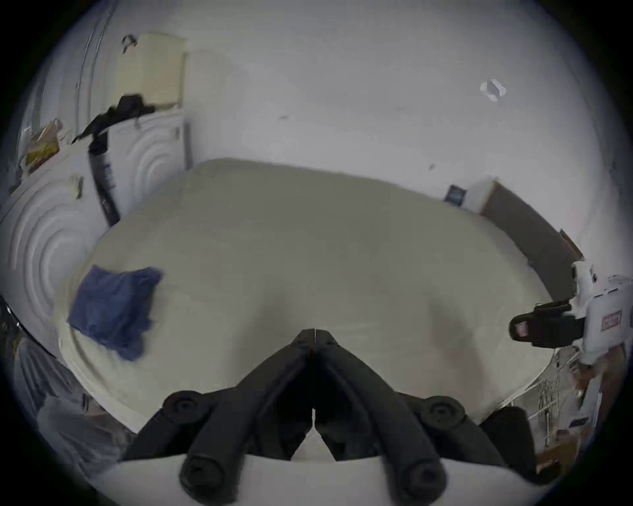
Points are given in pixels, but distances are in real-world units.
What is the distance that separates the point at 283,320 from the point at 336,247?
0.807 feet

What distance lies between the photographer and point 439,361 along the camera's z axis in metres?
0.283

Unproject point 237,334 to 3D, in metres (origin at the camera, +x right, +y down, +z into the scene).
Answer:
(-0.130, 0.133, 0.271)

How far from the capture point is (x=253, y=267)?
38.2cm

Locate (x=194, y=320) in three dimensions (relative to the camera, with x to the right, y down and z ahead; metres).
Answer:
(-0.213, 0.116, 0.267)

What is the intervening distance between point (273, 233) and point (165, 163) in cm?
85.5

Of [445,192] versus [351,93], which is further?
[445,192]

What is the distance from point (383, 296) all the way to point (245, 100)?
1.192 metres

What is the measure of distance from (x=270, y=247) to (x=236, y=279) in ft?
0.398

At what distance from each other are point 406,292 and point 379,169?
905mm

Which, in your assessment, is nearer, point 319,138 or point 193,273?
point 193,273

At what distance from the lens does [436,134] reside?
849 mm

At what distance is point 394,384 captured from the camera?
0.246 m

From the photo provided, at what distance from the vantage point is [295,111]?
84.3 cm

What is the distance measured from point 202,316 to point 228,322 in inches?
2.00

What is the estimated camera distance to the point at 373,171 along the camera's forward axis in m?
1.057

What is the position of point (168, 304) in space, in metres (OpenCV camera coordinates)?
(-0.278, 0.096, 0.271)

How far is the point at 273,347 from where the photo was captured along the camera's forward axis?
270 millimetres

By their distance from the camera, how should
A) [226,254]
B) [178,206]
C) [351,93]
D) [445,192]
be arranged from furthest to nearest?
[445,192] > [351,93] > [178,206] > [226,254]

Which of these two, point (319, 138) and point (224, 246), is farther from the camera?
point (319, 138)

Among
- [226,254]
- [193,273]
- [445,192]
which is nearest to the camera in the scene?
[193,273]

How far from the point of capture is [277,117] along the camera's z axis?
86.5 cm

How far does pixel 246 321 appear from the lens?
0.292 meters
